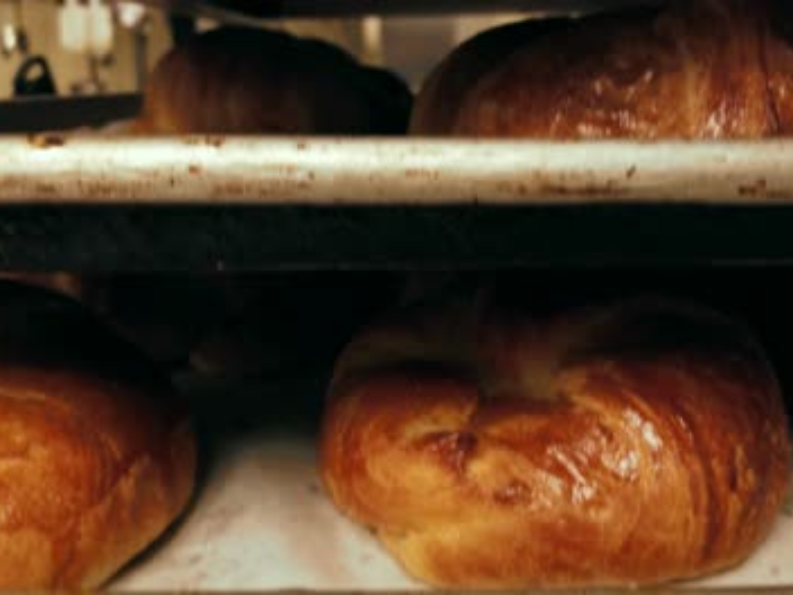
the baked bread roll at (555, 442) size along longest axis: 170mm
